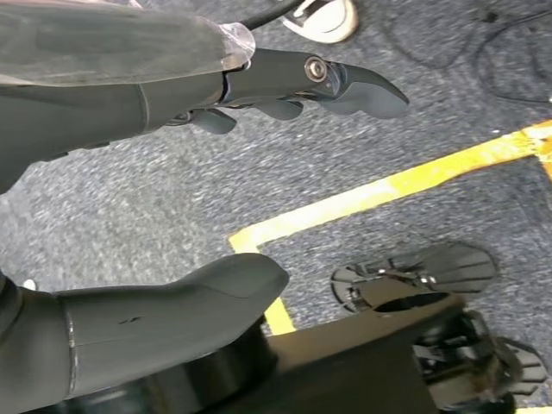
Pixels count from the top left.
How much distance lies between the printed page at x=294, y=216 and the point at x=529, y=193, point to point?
not in the image
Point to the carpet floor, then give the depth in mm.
x=435, y=113, 535 mm
